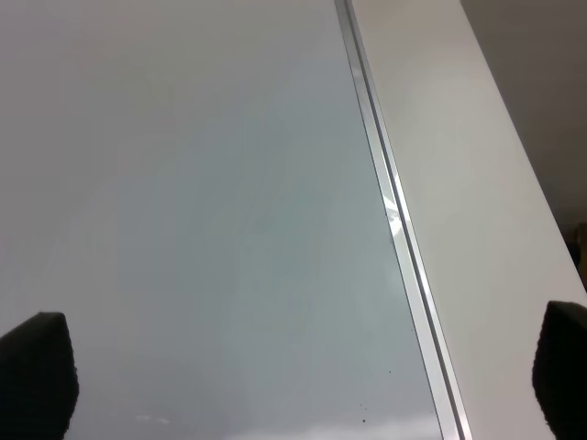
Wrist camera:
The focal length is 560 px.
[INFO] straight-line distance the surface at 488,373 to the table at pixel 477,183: 16.2 centimeters
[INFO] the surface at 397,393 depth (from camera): 35.8 centimeters
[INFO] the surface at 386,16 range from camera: 59.5 centimeters
